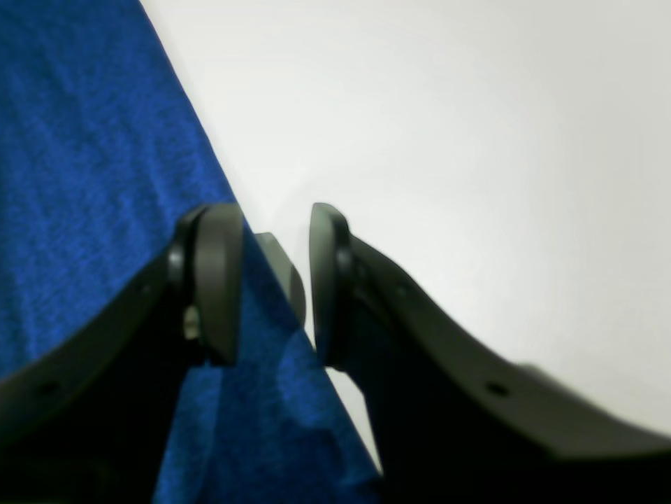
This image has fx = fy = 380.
* **the point at (558,409) depth (from camera):** 0.053 metres
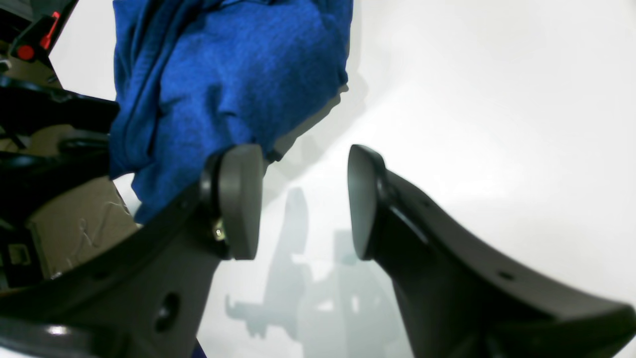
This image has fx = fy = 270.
* **the T-shirt at (224,74) depth (from camera):** 0.156 metres
